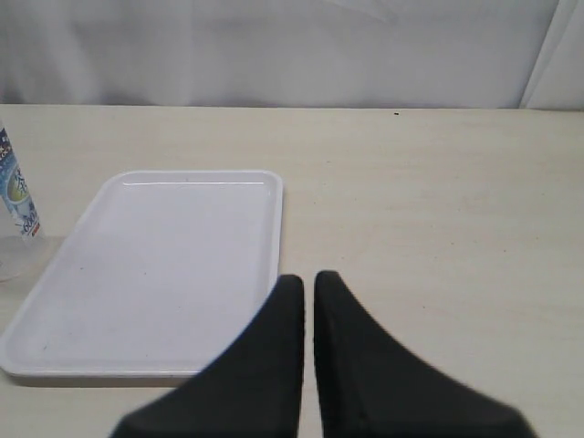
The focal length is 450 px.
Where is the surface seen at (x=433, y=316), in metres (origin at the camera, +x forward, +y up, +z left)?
(0.353, -0.090, -0.111)

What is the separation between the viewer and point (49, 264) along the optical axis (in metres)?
0.402

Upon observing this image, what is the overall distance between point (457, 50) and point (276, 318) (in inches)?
25.45

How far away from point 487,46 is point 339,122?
0.758 ft

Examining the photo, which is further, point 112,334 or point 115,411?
point 112,334

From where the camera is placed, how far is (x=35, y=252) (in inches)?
15.98

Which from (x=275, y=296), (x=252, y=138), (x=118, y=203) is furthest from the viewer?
(x=252, y=138)

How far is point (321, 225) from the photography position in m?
0.446

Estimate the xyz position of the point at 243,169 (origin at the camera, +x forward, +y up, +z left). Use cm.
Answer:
(54.3, 3.8, 5.8)

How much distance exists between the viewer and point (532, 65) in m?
0.647

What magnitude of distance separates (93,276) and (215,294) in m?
0.112

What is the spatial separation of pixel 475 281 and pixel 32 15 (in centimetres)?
68.2

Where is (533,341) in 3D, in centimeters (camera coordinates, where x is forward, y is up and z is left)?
(33.3, -10.3, -17.7)

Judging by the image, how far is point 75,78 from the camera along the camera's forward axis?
2.354ft

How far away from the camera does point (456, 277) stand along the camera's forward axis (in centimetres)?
38.6

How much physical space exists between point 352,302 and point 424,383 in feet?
0.107

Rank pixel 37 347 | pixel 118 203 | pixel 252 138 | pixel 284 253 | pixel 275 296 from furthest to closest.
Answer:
pixel 252 138, pixel 118 203, pixel 284 253, pixel 37 347, pixel 275 296

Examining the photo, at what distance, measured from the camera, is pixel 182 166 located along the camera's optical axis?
0.555 meters

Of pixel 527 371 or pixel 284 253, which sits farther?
pixel 284 253

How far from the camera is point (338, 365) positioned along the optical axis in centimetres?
7.2

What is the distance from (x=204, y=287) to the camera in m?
0.382

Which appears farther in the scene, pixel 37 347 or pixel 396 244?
pixel 396 244

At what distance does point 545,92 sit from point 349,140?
30.0 cm
